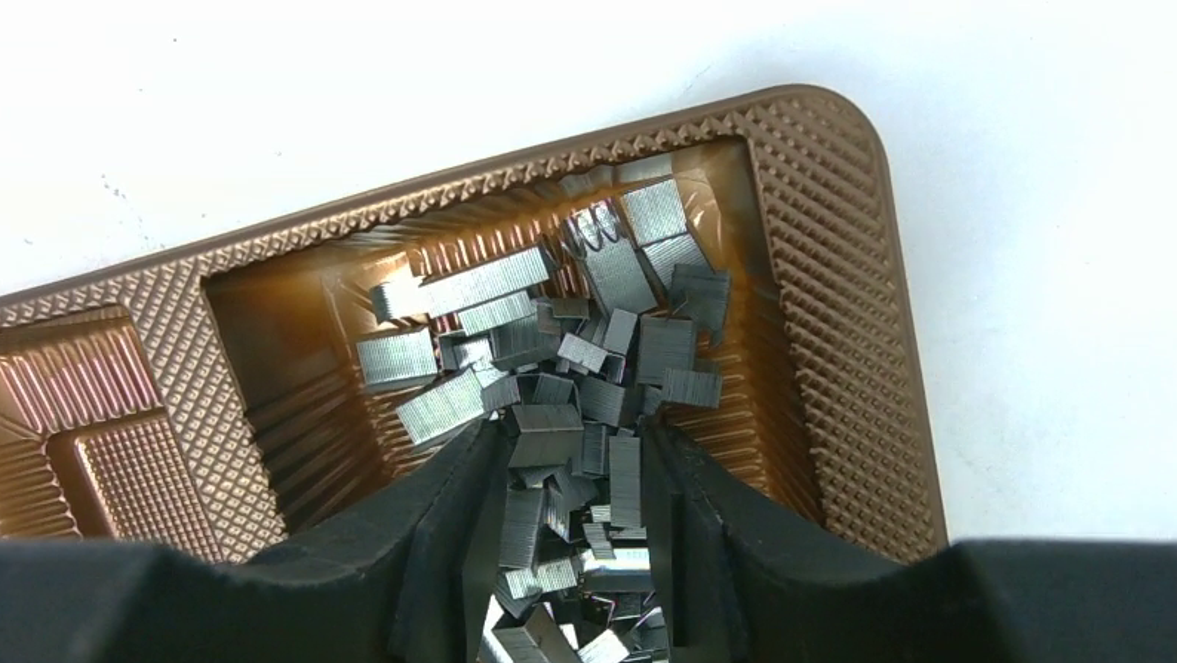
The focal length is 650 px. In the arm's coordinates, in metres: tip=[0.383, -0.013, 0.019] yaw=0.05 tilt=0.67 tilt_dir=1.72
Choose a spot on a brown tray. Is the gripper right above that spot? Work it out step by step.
Brown tray: at (174, 421)
Where the gripper would land: (574, 431)
Offset right in the image ≈ -0.071 m
Offset up in the image ≈ 0.012 m
Image right, in the arm's axes = (cos(yaw), sin(yaw)) = (cos(0.05), sin(0.05)) = (0.999, 0.050)
Image up, in the arm's axes = (-sin(yaw), cos(yaw)) = (-0.050, 0.999)
Move = offset right × image right + offset up × image up = -0.071 × (0.999, 0.050) + 0.012 × (-0.050, 0.999) = (-0.072, 0.008) m
Goal = tip + move = (0.383, -0.013) + (-0.072, 0.008) = (0.311, -0.005) m
Distance to move = √((-0.072)² + 0.008²) = 0.072 m
Lined up (within 0.02 m)? 0.072 ≥ 0.02, so no
